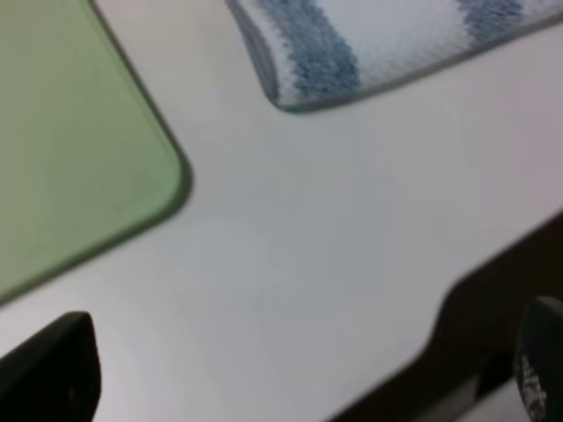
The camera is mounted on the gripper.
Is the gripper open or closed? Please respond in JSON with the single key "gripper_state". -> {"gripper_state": "open"}
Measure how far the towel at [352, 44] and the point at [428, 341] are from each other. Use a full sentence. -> Measured point to point, the towel at [352, 44] and the point at [428, 341] are 0.213m apart.
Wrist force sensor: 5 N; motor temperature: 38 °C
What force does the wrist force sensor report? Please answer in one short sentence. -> The wrist force sensor reports a force of 5 N.
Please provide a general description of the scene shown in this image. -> The image shows a pale, smooth surface with a flat green object with a rounded corner on the left and a blue-and-white striped cloth at the top. Dark, blurred shapes that appear to be the gripper's fingers are visible at the lower left and lower right corners. A dark area lies beyond the edge of the surface at the lower right.
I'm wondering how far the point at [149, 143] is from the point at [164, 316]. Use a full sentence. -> From the point at [164, 316] to the point at [149, 143] it is 0.123m.
